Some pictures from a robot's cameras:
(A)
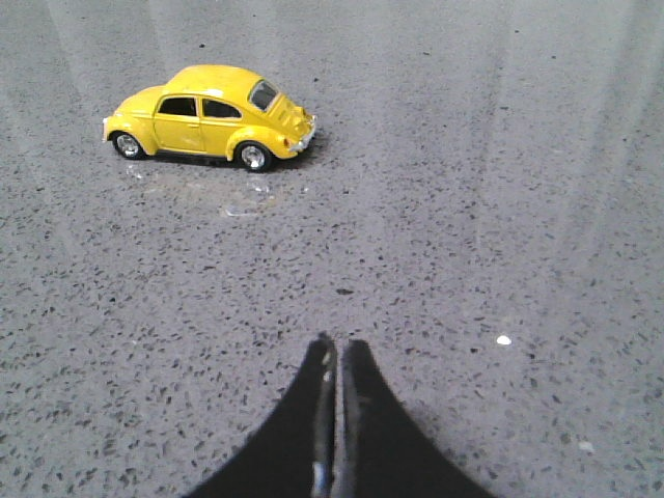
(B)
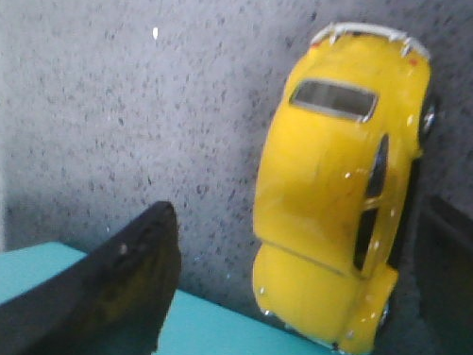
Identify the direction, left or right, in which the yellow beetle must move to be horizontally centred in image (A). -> Right
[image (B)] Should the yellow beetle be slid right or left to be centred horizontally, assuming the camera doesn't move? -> Left
